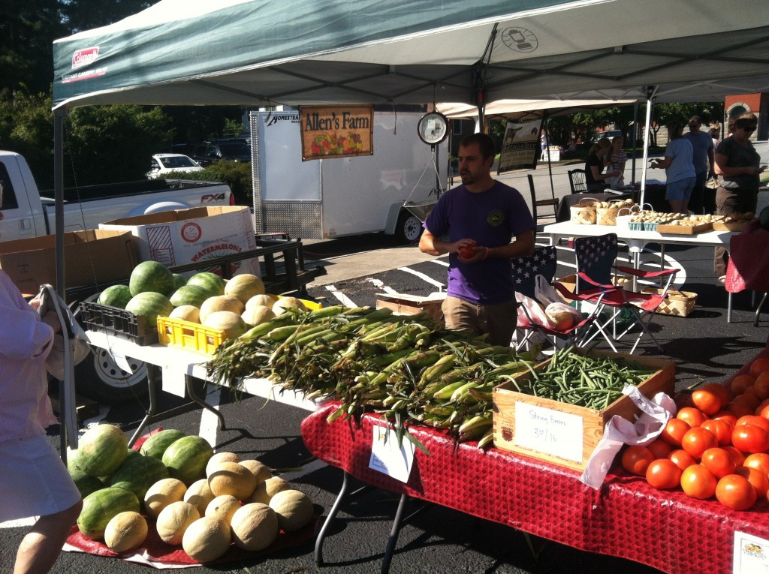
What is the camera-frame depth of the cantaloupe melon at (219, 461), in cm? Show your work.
Opposite edges: (205, 474), (239, 457)
Actual span across the line of sight ≈ 21.3 cm
Span in the image = √((239 - 205)² + (474 - 457)²) = 38 px
Focal length ≈ 700 px
Depth = focal length × actual span / span in the image = 700 × 21.3 / 38 = 392.4 cm
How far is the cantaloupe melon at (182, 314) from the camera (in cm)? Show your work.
Opposite edges: (169, 315), (199, 321)
Actual span across the line of sight ≈ 19.6 cm
Span in the image = √((199 - 169)² + (321 - 315)²) = 31 px
Depth = focal length × actual span / span in the image = 700 × 19.6 / 31 = 442.6 cm
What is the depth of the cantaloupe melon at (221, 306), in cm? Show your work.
Opposite edges: (199, 314), (243, 303)
Actual span across the line of sight ≈ 28.3 cm
Span in the image = √((243 - 199)² + (314 - 303)²) = 45 px
Depth = focal length × actual span / span in the image = 700 × 28.3 / 45 = 440.2 cm
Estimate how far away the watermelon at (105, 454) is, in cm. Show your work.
Opposite edges: (102, 423), (102, 477)
Actual span across the line of sight ≈ 30.1 cm
Span in the image = 477 - 423 = 54 px
Depth = focal length × actual span / span in the image = 700 × 30.1 / 54 = 390.2 cm
